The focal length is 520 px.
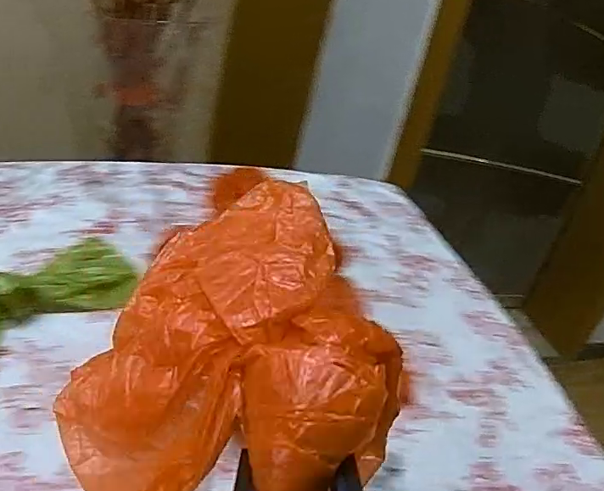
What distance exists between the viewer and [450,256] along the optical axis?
47.1cm

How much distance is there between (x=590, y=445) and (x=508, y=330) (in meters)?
0.120

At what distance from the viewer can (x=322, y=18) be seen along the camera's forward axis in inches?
32.71

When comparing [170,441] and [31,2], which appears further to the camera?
[31,2]

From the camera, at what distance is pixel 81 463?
0.120m

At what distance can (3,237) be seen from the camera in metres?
0.345

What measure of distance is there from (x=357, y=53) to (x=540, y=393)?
73.4 cm

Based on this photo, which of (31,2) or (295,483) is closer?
(295,483)

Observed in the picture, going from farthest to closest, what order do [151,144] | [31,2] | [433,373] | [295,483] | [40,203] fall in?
1. [31,2]
2. [151,144]
3. [40,203]
4. [433,373]
5. [295,483]

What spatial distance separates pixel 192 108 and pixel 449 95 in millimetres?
767

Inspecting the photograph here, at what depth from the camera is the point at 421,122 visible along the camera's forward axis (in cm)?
100.5

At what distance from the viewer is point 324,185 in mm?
541

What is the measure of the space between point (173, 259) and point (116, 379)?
4.1cm

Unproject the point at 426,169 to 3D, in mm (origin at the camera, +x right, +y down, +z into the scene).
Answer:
(350, -224, 1449)

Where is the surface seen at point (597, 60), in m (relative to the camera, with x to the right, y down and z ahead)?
(0.921, -0.628, 1.396)

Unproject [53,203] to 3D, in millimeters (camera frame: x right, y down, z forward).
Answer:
(-204, -41, 399)

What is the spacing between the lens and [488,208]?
5.253ft

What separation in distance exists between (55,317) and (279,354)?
0.225m

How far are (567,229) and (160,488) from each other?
1.893 meters

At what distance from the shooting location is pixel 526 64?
4.417 feet

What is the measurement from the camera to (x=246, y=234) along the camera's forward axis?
15.5 centimetres

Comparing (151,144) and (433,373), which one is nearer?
(433,373)

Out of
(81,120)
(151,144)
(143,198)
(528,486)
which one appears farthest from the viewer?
(81,120)
